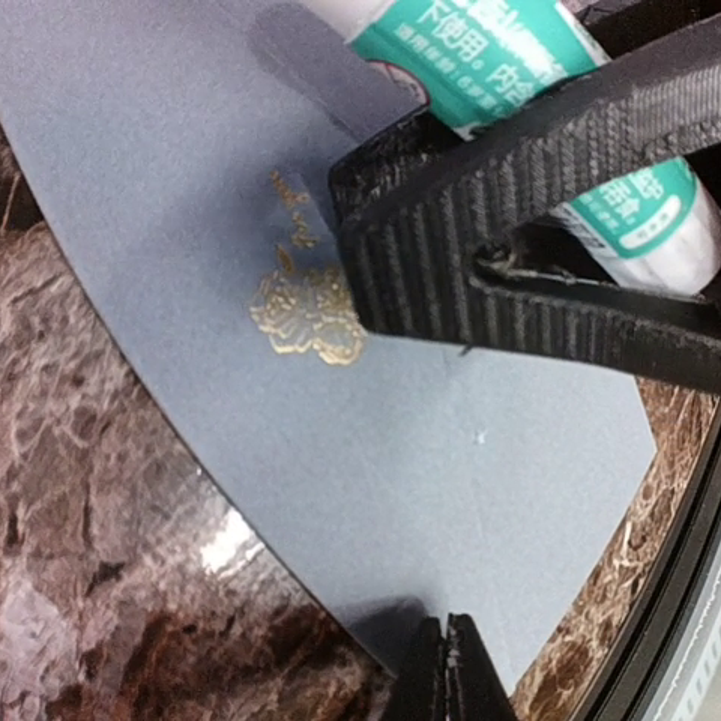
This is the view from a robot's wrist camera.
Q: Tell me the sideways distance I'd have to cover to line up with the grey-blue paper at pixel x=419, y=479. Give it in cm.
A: 0.5 centimeters left
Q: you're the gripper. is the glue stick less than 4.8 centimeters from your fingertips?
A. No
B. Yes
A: A
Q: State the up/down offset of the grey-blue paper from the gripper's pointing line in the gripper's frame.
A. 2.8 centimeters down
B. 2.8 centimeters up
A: B
